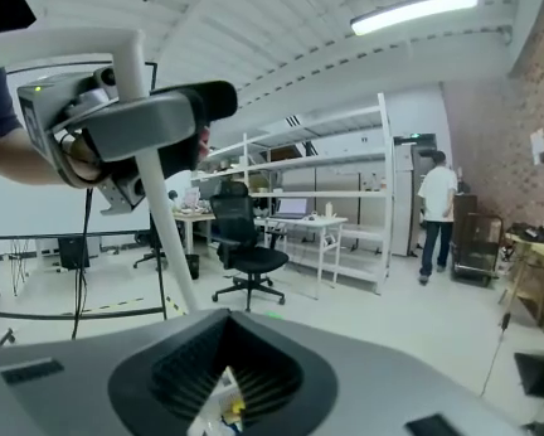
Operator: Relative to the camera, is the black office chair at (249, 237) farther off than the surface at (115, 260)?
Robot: No.
